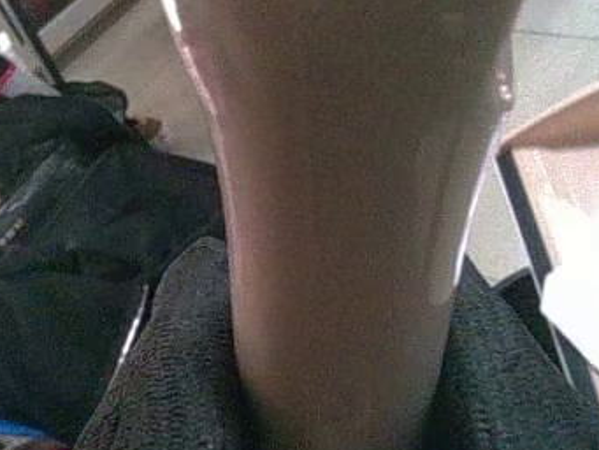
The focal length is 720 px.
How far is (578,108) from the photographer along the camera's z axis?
1.693 feet

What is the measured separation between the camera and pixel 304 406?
0.208 feet

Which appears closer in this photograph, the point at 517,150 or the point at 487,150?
the point at 487,150

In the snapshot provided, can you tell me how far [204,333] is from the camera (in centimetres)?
6.9

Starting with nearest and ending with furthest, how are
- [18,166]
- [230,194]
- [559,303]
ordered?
[230,194], [559,303], [18,166]

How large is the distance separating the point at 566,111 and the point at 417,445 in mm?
498

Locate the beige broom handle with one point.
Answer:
(359,64)

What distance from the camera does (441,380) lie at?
0.067 meters

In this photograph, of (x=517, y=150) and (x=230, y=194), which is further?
(x=517, y=150)

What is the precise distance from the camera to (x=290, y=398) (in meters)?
0.063

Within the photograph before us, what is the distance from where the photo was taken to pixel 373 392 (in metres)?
0.062

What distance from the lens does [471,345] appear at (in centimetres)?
6.7

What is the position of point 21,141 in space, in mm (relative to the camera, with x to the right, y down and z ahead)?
(-382, -115, 957)

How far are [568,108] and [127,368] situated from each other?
50.4cm

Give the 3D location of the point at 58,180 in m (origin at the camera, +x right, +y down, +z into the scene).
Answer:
(-0.319, -0.059, 0.923)

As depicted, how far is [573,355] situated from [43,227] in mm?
643

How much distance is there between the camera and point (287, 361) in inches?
2.40
